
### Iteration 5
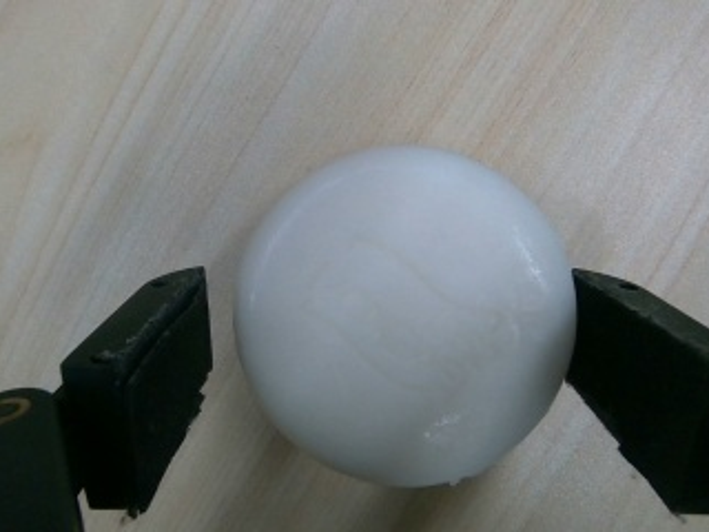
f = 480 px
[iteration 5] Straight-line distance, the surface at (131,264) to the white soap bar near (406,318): 0.083 metres.

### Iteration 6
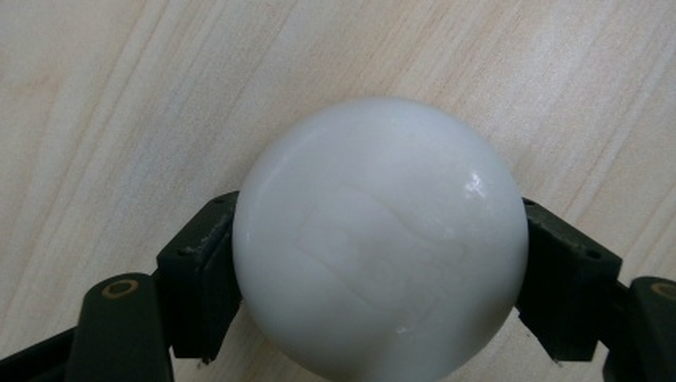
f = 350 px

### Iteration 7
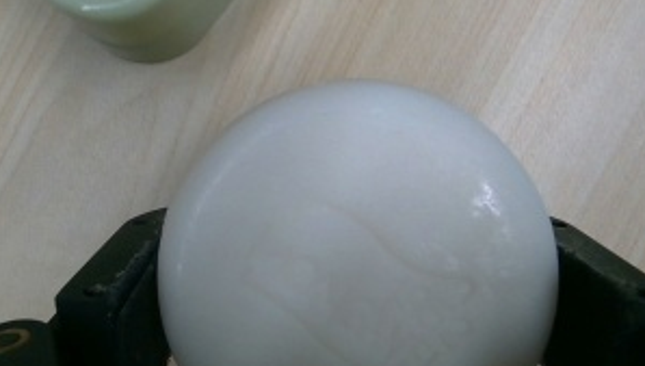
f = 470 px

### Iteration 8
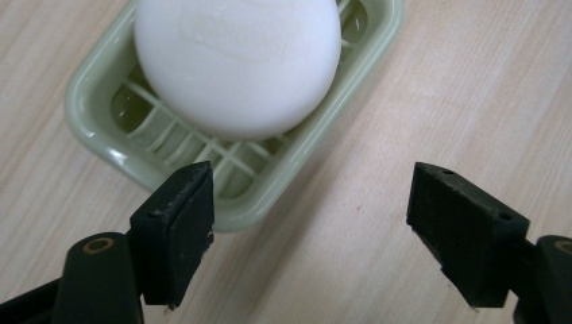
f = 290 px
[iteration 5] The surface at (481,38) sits 0.120 metres from the camera.
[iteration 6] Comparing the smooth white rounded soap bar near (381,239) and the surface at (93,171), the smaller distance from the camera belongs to the smooth white rounded soap bar near (381,239).
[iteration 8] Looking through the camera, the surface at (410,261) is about 0.148 metres away.
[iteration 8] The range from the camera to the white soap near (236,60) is 0.096 metres.
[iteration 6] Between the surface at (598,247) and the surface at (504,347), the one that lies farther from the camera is the surface at (504,347).
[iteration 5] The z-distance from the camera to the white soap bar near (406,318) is 0.073 metres.
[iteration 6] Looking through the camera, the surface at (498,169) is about 0.073 metres away.
